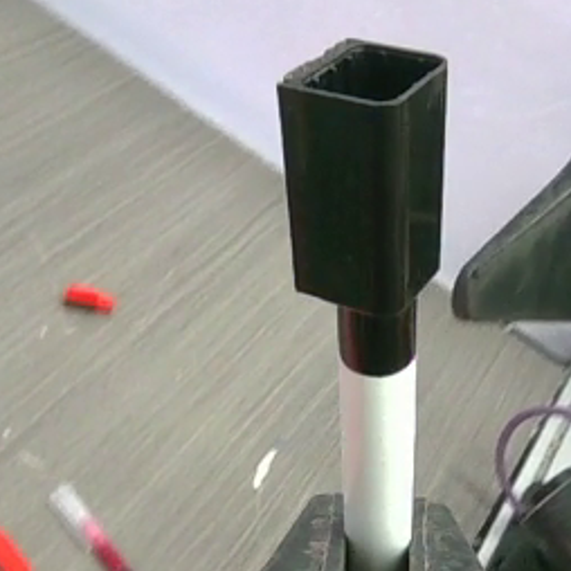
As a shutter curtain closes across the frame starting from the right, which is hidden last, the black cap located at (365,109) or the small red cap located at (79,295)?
The small red cap

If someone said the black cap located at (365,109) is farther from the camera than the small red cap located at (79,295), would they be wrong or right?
Wrong

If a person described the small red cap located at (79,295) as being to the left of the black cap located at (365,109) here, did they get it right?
Yes

